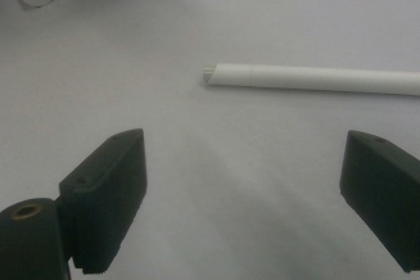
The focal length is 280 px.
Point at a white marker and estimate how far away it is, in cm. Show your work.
Position in the image: (338, 77)
Edges: (337, 92), (338, 70)
Size in the image = √((338 - 337)² + (92 - 70)²) = 22 px
Actual size ≈ 1.2 cm
Depth = focal length × actual size / size in the image = 280 × 1.2 / 22 = 15.3 cm
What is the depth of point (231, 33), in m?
0.20
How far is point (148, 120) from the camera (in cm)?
16.0
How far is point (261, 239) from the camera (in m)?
0.12
